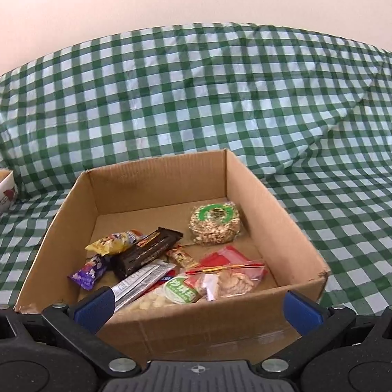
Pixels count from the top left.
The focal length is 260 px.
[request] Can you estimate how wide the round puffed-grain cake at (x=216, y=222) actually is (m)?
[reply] 0.082 m
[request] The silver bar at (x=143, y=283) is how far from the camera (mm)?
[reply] 321 mm
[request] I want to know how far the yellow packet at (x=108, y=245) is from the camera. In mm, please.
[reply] 348 mm
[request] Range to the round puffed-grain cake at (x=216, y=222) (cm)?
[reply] 40.6 cm
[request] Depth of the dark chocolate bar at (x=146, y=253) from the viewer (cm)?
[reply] 36.7 cm
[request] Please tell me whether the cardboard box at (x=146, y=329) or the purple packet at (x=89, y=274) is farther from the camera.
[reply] the purple packet
